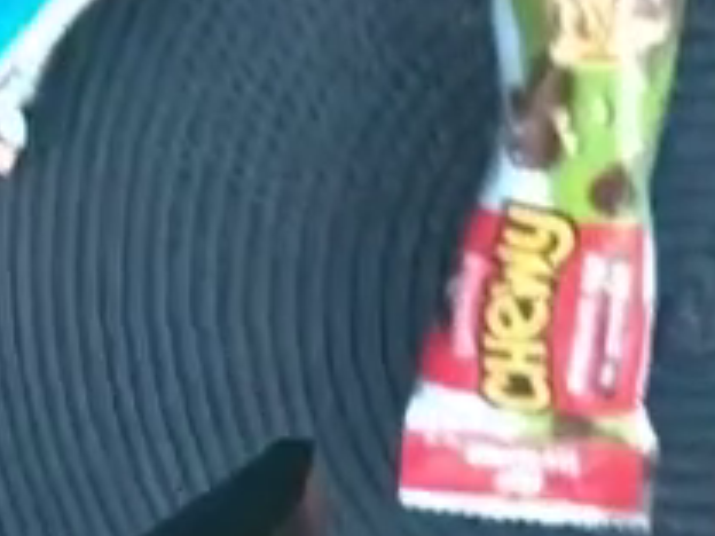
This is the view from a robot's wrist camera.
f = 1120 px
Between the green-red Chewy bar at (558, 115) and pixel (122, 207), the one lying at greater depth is pixel (122, 207).
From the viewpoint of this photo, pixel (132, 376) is twenty-two centimetres away.
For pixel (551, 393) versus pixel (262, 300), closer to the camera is pixel (551, 393).
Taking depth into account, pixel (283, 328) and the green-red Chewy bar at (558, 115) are seven centimetres apart.
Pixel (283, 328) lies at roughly twenty-one centimetres from the camera.
